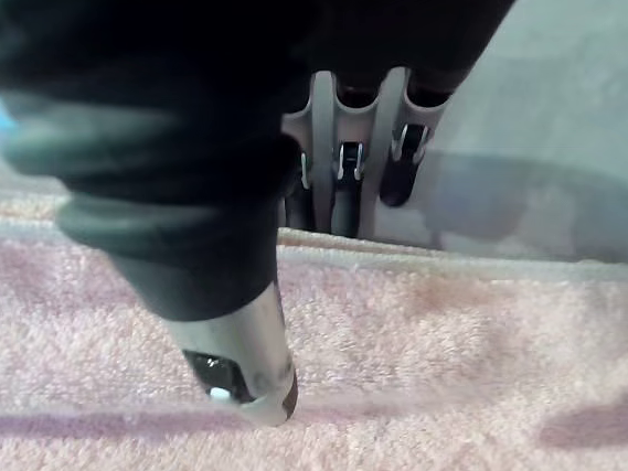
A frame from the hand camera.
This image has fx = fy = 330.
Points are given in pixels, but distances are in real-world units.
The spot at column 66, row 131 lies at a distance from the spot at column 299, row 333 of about 113 millimetres.
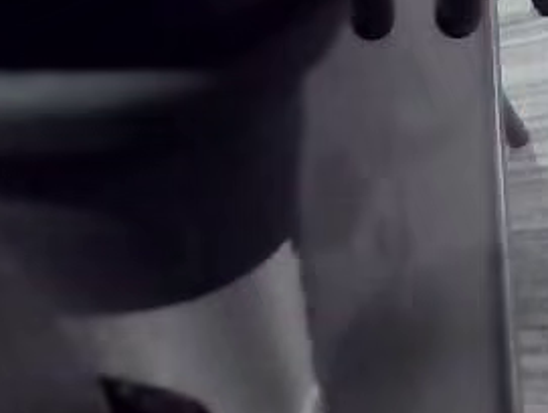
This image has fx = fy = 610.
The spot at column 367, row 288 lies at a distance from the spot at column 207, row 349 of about 176 millimetres.
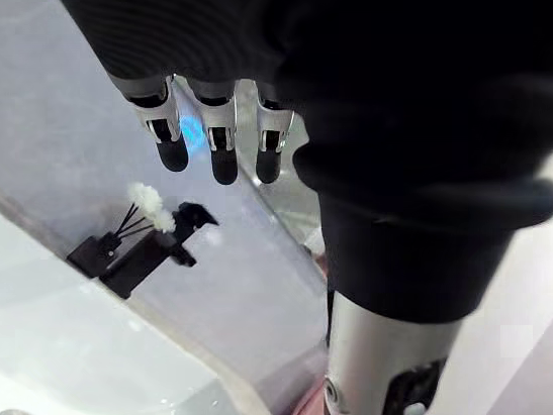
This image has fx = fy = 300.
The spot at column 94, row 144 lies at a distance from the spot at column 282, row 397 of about 662 millimetres.
